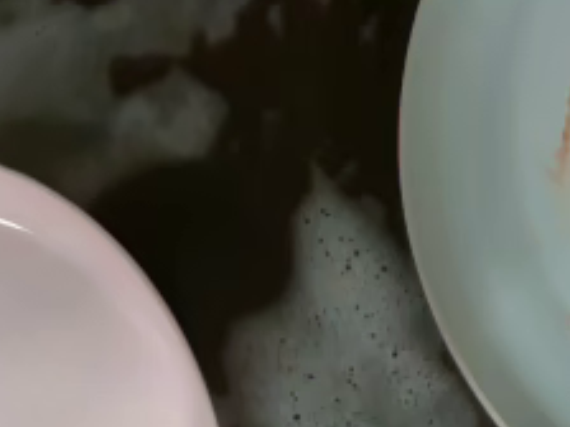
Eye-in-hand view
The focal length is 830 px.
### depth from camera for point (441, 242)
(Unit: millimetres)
about 173 millimetres

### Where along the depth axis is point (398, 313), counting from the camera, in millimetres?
about 195 millimetres

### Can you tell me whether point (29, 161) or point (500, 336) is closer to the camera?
point (500, 336)

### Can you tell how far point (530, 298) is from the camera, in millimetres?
about 179 millimetres

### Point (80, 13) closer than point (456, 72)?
no

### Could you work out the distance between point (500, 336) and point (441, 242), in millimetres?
about 23 millimetres

